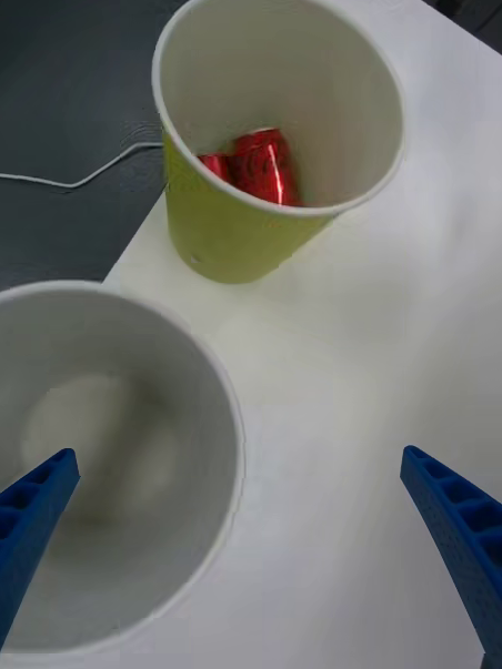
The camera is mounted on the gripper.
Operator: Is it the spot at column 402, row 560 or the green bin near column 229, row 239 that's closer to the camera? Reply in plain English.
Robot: Of the spot at column 402, row 560 and the green bin near column 229, row 239, the lower depth value goes to the green bin near column 229, row 239.
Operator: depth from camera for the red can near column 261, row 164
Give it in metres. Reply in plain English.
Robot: The red can near column 261, row 164 appears at a camera distance of 0.452 m.
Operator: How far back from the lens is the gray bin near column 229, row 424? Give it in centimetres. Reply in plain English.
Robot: The gray bin near column 229, row 424 has a depth from the camera of 28.9 cm.
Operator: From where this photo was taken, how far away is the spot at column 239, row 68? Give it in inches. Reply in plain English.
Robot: The range from the camera to the spot at column 239, row 68 is 16.2 in.
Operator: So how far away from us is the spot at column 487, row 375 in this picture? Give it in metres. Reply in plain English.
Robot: The range from the camera to the spot at column 487, row 375 is 0.610 m.
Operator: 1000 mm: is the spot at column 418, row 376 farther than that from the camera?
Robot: no
